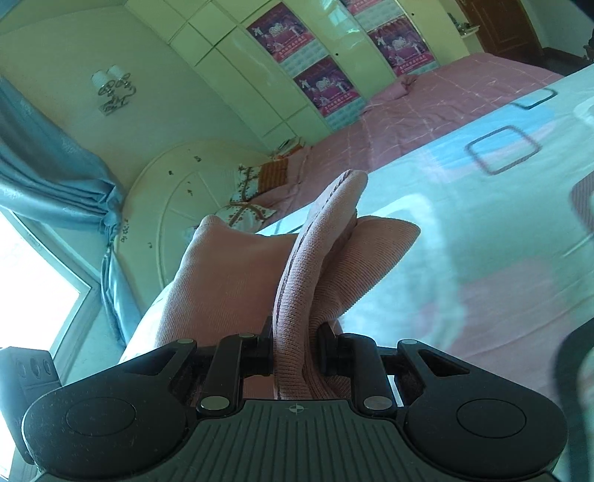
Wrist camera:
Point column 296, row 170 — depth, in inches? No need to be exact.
67 in

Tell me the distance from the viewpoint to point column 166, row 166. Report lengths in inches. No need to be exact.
53 in

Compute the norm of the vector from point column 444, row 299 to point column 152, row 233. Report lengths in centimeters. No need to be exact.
124 cm

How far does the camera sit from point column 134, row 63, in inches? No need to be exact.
55 in

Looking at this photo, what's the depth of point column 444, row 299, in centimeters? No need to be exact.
24 cm

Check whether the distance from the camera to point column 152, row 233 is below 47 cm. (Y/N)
N

